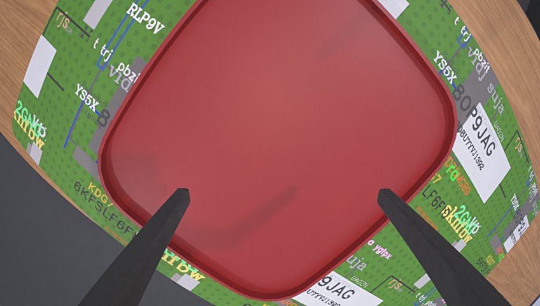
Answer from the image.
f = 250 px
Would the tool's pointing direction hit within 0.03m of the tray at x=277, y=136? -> yep
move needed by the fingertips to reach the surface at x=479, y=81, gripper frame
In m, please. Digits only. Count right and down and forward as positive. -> (0.205, -0.074, 0.083)
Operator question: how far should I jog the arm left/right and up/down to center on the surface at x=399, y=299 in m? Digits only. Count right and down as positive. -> (0.167, 0.209)
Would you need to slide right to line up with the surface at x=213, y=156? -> nope
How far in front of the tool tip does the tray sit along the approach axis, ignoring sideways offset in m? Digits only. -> 0.080
